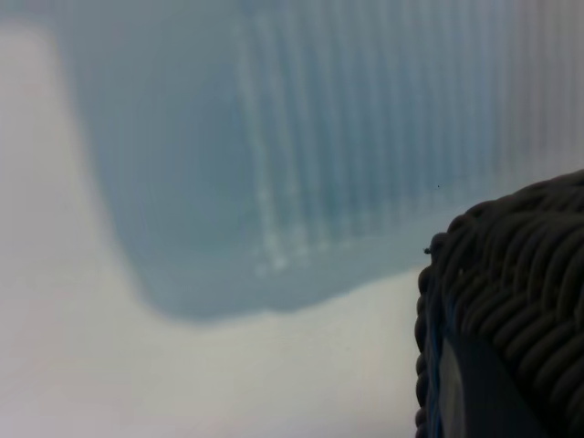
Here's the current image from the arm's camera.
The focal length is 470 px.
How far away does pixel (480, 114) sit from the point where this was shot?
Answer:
19.4 cm
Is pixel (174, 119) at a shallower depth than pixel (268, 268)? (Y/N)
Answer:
Y
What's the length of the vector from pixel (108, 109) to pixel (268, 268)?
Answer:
7.9 cm
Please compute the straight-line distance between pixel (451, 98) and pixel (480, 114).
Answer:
1.7 cm
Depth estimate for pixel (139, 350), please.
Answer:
16.7 cm
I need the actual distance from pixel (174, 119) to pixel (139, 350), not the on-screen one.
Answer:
8.2 cm
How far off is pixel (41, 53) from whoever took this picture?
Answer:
12.8 cm
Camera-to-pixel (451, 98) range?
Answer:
18.6 cm
